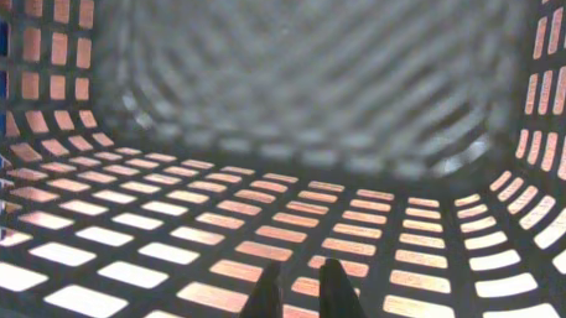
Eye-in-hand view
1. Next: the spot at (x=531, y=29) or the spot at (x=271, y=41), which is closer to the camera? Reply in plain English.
The spot at (x=531, y=29) is closer.
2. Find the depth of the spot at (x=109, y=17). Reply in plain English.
Close to 37.9 centimetres.
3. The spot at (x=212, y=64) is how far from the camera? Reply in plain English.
Its depth is about 35.0 centimetres.
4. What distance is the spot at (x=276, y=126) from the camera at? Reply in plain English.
Approximately 33.6 centimetres.
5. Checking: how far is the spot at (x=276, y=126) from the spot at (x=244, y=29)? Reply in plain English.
Approximately 8.8 centimetres.
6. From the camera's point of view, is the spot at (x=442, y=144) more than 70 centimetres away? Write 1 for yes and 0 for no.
0
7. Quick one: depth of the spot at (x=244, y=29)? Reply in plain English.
Looks like 33.7 centimetres.
